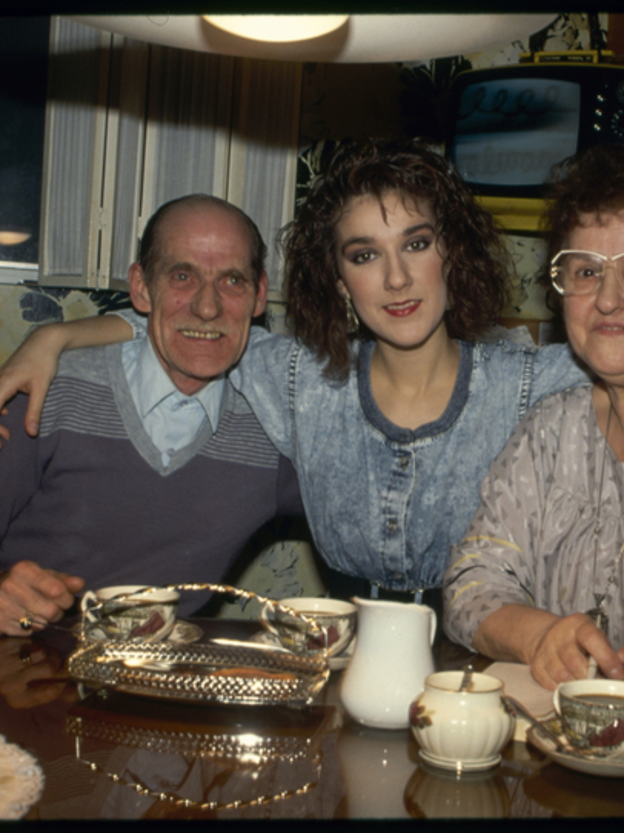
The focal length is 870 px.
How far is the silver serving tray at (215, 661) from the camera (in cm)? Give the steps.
Edges: (83, 631), (328, 653)
Actual size ≈ 31.4 cm
Apparent size = √((328 - 83)² + (653 - 631)²) = 246 px
Depth = focal length × actual size / apparent size = 870 × 31.4 / 246 = 111.0 cm
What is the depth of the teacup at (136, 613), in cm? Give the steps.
Edges: (80, 608), (176, 616)
Actual size ≈ 13.5 cm
Apparent size = √((176 - 80)² + (616 - 608)²) = 96 px
Depth = focal length × actual size / apparent size = 870 × 13.5 / 96 = 122.3 cm
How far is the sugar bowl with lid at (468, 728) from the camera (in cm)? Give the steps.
Edges: (408, 721), (514, 721)
Actual size ≈ 11.3 cm
Apparent size = 514 - 408 = 106 px
Depth = focal length × actual size / apparent size = 870 × 11.3 / 106 = 92.7 cm
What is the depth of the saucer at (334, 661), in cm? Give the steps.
Edges: (251, 638), (355, 646)
Actual size ≈ 15.1 cm
Apparent size = √((355 - 251)² + (646 - 638)²) = 104 px
Depth = focal length × actual size / apparent size = 870 × 15.1 / 104 = 126.3 cm
